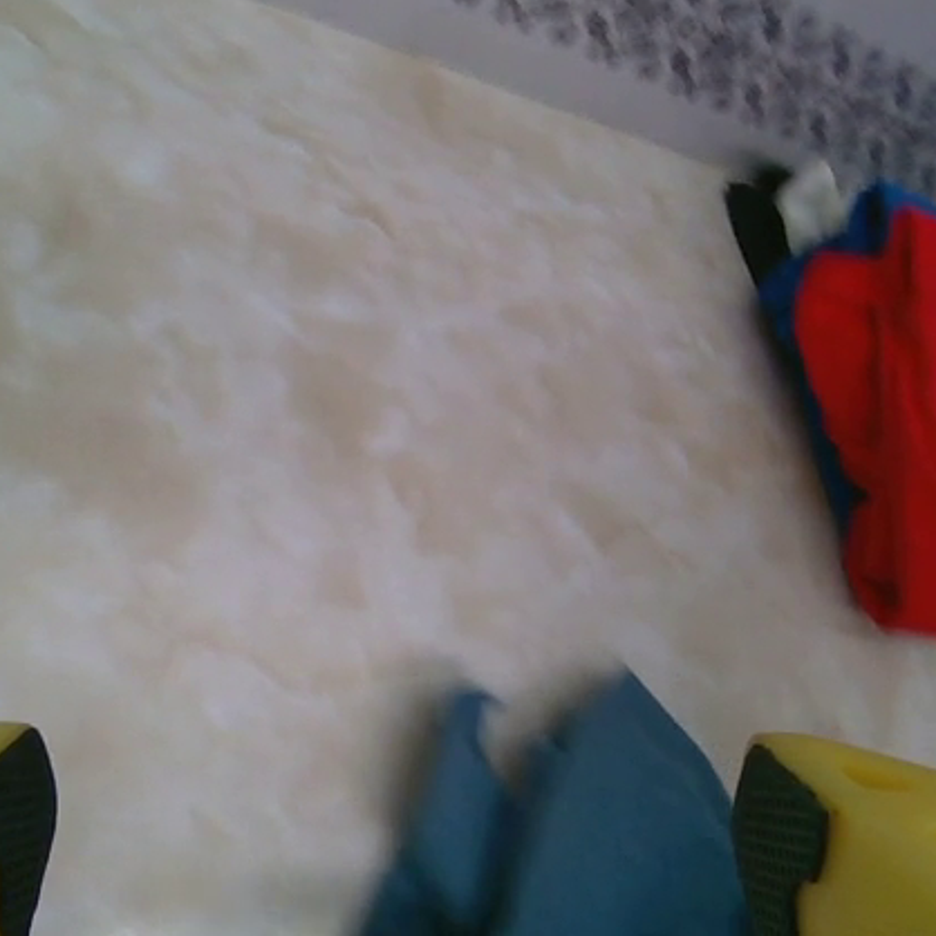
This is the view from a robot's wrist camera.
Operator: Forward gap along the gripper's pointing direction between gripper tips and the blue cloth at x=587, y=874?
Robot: 11.5 cm
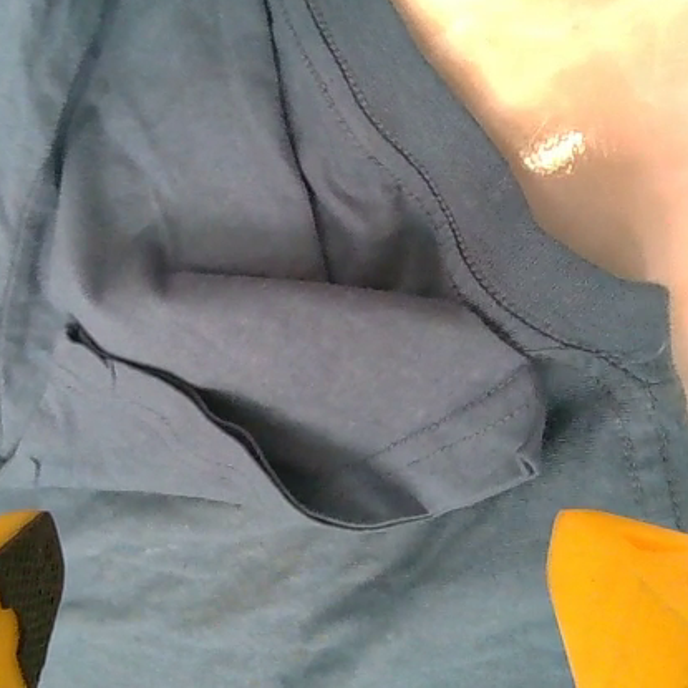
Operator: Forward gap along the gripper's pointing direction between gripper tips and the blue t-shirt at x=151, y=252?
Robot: 10.5 cm
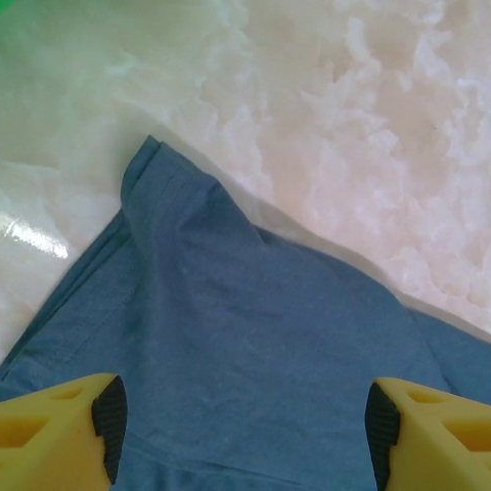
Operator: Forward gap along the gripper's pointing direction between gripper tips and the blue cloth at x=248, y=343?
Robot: 10.3 cm
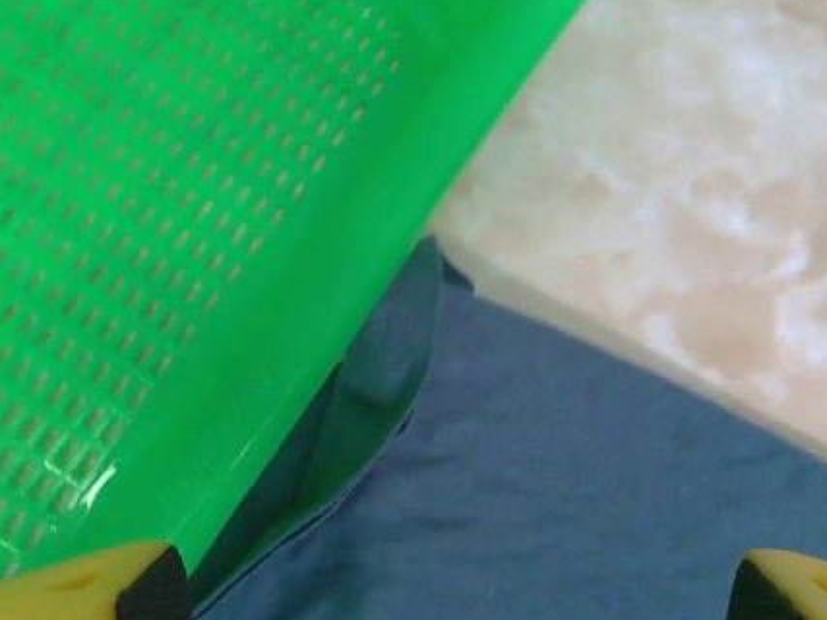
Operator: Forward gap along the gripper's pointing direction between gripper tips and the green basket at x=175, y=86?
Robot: 18.9 cm
